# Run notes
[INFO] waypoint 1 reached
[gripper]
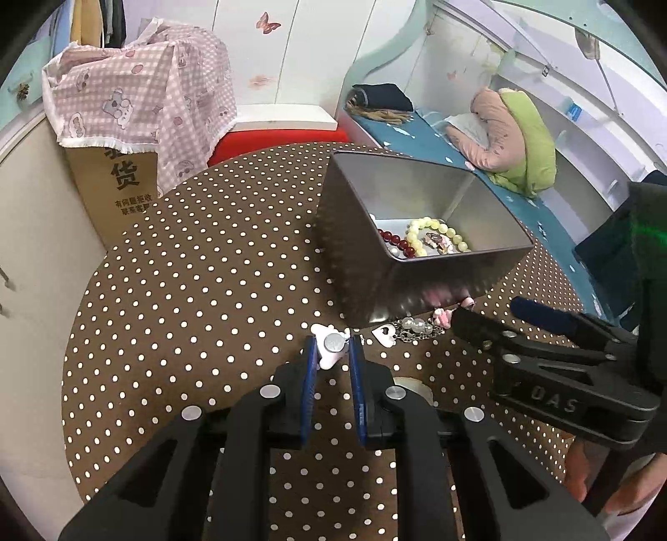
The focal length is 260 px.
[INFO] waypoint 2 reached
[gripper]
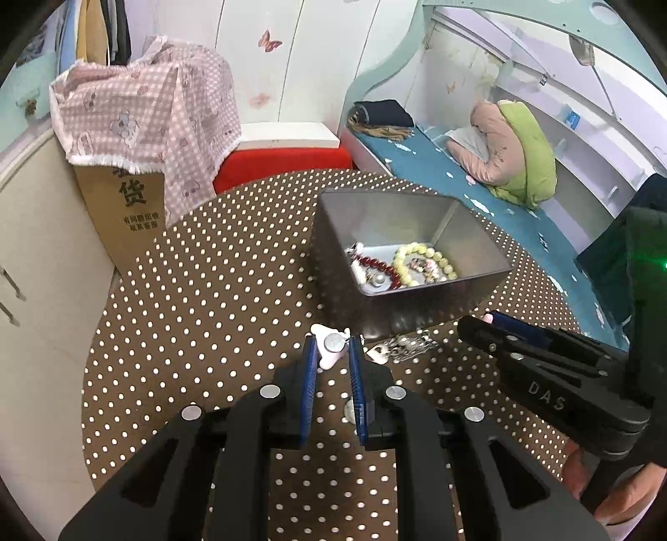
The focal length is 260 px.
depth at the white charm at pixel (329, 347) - 12 centimetres
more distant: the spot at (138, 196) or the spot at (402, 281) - the spot at (138, 196)
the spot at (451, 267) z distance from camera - 25 centimetres
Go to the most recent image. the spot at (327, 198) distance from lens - 18 centimetres
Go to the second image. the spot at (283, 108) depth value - 124 centimetres
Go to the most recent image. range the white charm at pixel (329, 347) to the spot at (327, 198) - 11 centimetres
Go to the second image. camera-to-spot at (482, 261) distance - 21 centimetres
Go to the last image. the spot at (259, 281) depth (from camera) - 21 centimetres
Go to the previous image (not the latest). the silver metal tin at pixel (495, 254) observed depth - 14 centimetres
